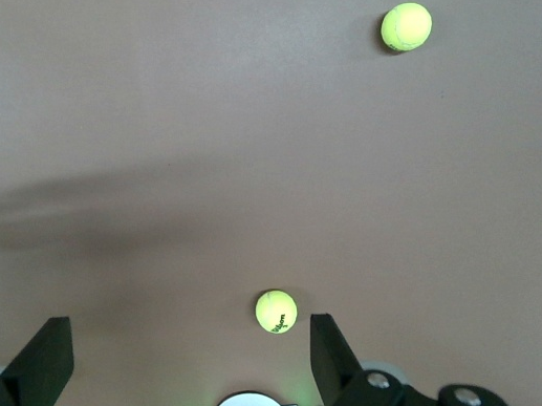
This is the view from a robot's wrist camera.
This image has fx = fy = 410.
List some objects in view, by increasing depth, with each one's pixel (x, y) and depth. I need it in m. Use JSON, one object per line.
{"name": "yellow tennis ball", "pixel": [407, 26], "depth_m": 0.561}
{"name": "yellow tennis ball", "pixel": [276, 312], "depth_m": 0.655}

